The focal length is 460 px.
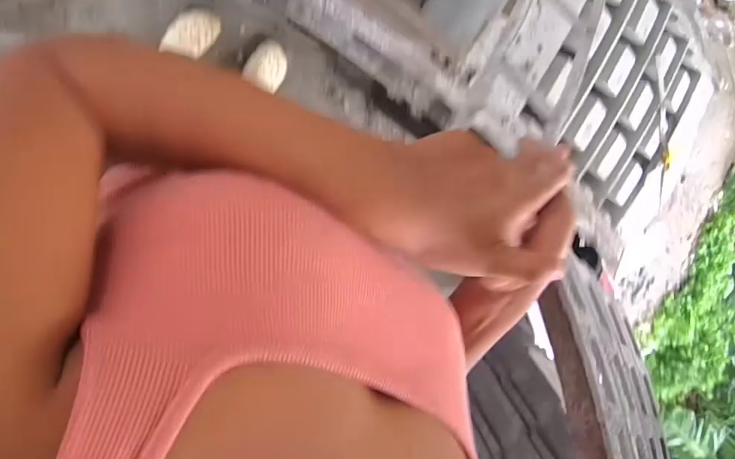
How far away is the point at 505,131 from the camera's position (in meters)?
0.612

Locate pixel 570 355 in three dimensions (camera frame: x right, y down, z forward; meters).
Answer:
(0.219, 0.131, 0.435)

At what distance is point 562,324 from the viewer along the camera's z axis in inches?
17.88

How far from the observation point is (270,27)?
1171 millimetres

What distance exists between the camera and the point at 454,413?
0.265 metres

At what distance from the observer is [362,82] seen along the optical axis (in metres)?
1.345

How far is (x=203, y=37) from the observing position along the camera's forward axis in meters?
1.073

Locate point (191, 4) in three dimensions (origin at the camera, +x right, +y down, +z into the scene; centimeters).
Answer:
(-43.8, -59.7, 103.6)

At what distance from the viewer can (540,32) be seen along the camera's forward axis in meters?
0.567

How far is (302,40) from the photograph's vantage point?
1.238m

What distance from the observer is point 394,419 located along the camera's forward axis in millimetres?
210
